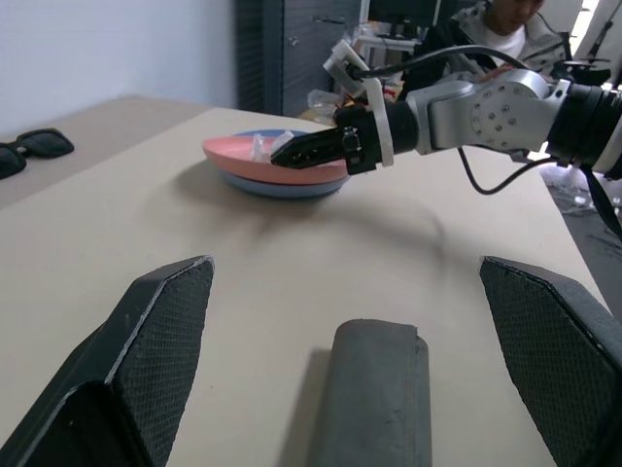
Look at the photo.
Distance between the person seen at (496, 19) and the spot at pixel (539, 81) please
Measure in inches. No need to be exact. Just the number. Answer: 39
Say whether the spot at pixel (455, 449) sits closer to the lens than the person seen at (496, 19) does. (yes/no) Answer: yes
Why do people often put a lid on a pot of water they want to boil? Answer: A lid traps heat, so the water boils faster.
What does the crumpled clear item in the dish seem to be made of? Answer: It seems to be made of thin clear plastic.
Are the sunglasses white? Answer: No, the sunglasses are black.
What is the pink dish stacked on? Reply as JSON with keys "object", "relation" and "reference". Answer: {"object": "pink dish", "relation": "on", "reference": "blue dish"}
